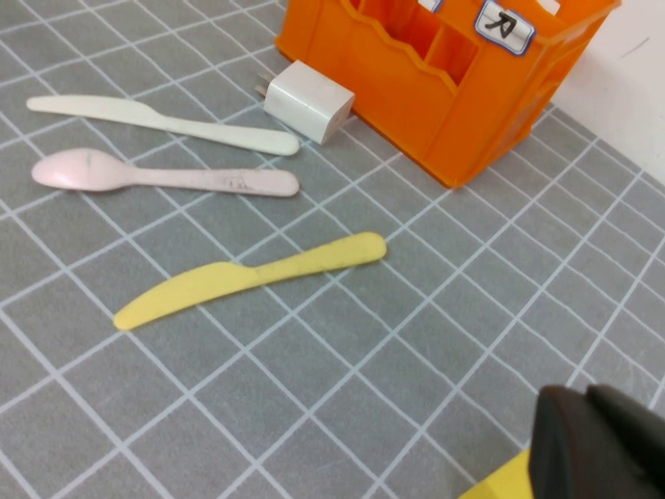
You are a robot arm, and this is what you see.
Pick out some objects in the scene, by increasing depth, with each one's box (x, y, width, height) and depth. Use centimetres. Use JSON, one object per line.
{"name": "yellow object", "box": [114, 232, 273, 99], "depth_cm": 36.2}
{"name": "pink spoon", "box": [32, 149, 267, 47], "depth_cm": 37.6}
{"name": "white knife", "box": [27, 95, 272, 61], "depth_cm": 43.2}
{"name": "orange plastic crate", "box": [276, 0, 344, 187], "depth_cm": 44.1}
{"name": "white power adapter", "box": [256, 61, 98, 84], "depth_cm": 45.7}

